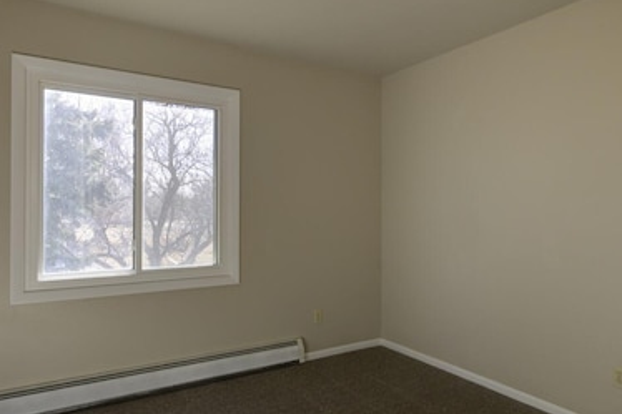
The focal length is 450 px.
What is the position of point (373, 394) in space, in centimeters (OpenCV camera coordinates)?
(46, 135, 318)

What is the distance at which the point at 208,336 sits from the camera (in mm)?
3611

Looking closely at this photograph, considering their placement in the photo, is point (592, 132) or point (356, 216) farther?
point (356, 216)

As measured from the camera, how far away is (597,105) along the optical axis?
2.55m

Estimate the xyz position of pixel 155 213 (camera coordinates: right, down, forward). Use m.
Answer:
(-1.12, 0.05, 3.48)

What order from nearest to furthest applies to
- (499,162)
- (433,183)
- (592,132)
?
(592,132) → (499,162) → (433,183)

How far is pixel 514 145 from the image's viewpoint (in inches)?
121

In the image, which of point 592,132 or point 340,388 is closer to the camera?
point 592,132

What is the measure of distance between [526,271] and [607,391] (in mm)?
855

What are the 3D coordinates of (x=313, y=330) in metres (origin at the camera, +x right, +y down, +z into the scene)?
(0.04, 1.10, 4.04)

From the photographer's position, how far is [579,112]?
8.70 ft

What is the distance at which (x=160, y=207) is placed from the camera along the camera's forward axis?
3.50m

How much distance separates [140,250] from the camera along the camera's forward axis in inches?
133

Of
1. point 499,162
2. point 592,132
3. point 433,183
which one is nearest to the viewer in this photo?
point 592,132

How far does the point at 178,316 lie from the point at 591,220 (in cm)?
294

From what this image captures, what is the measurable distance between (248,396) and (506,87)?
287 centimetres

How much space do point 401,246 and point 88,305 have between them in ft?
8.31

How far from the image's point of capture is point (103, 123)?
3295 mm

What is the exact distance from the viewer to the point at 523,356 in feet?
9.82

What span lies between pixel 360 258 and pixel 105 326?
2161 millimetres

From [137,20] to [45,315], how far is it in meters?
2.06

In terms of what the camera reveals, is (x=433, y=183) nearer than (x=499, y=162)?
No

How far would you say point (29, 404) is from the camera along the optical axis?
9.68 ft
